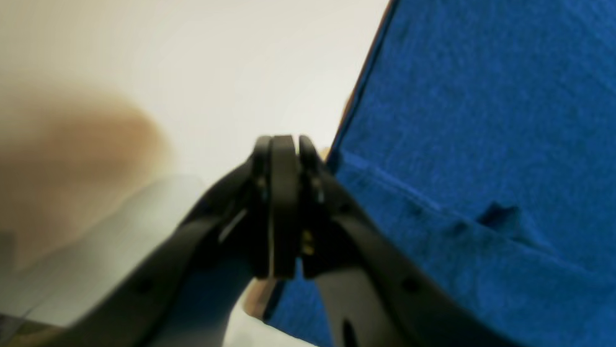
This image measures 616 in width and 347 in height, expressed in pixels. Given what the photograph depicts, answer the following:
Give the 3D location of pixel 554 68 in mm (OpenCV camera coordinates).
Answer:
(160, -68, 232)

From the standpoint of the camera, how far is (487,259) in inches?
7.94

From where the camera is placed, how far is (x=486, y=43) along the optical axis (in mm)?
218

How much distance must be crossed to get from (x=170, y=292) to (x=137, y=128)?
0.13m

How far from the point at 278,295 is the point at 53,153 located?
13.1cm

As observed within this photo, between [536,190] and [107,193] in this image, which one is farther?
[536,190]

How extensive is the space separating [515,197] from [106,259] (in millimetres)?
236

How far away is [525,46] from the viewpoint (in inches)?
8.89

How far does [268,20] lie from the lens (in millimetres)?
182

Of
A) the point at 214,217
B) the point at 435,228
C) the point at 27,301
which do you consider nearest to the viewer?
the point at 214,217

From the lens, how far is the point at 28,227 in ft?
0.48

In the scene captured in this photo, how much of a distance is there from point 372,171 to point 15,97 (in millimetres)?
182

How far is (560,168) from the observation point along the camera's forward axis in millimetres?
231

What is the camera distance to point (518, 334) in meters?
0.21

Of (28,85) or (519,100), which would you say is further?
(519,100)

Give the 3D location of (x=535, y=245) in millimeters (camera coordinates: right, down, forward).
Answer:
(136, 44, 214)

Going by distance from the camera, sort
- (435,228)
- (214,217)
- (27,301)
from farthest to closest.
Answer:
1. (435,228)
2. (27,301)
3. (214,217)

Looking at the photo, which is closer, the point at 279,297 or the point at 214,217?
the point at 214,217

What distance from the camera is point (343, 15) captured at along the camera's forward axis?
0.19 metres

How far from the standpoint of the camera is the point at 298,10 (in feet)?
0.61

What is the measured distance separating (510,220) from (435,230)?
51 millimetres

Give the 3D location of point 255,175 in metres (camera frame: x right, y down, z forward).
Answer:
(-0.016, 0.001, 0.097)

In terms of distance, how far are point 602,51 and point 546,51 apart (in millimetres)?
48
